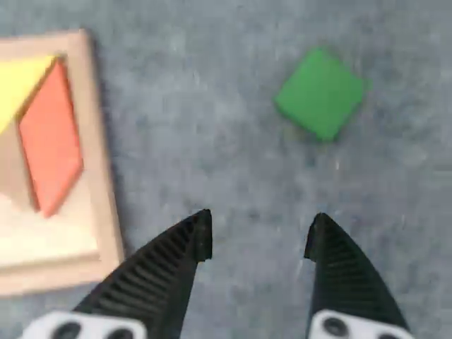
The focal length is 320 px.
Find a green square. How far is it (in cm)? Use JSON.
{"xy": [322, 92], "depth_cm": 16.0}
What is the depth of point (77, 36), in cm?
15.4
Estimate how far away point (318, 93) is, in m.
0.160
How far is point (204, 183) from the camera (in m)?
0.172
